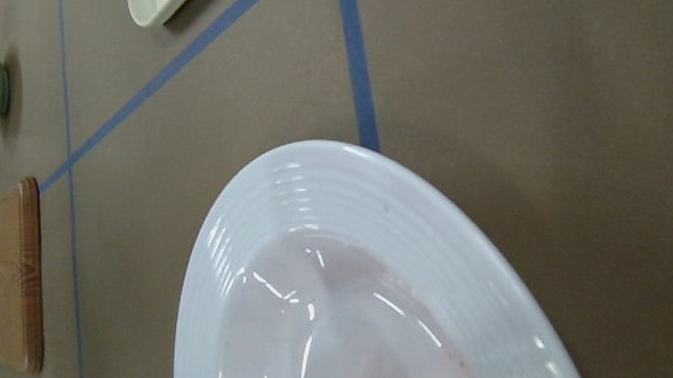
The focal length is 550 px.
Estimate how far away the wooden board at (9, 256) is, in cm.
64.5
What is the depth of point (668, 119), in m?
0.138
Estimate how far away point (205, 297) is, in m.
0.245
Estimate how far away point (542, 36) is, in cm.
16.3
